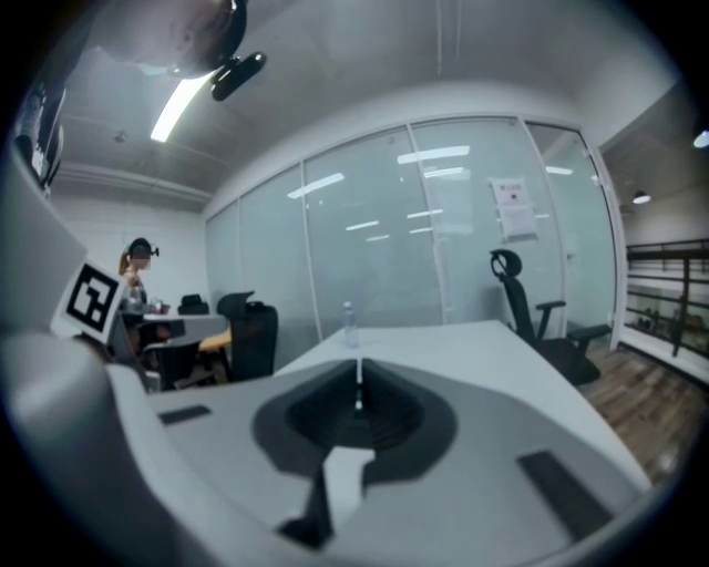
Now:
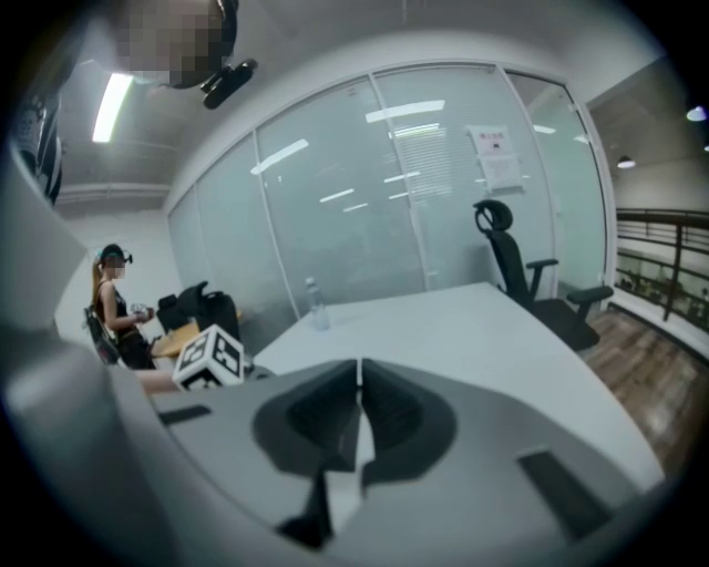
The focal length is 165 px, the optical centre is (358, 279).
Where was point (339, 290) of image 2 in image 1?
[362, 315]
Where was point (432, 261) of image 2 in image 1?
[450, 297]
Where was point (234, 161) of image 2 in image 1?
[279, 184]
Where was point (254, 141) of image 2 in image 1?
[301, 171]
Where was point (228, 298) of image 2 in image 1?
[272, 309]
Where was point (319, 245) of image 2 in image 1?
[350, 272]
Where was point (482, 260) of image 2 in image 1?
[495, 301]
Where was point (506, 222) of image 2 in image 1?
[517, 268]
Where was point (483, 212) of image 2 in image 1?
[498, 258]
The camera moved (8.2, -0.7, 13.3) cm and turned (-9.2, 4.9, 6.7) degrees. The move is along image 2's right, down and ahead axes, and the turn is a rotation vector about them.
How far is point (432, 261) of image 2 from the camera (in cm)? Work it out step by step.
In image 1: (450, 297)
Lens distortion: too large to triangulate
Depth ≈ 103.9 cm
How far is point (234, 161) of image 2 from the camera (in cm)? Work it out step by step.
In image 1: (279, 184)
Lens distortion: too large to triangulate
Depth ≈ 118.2 cm
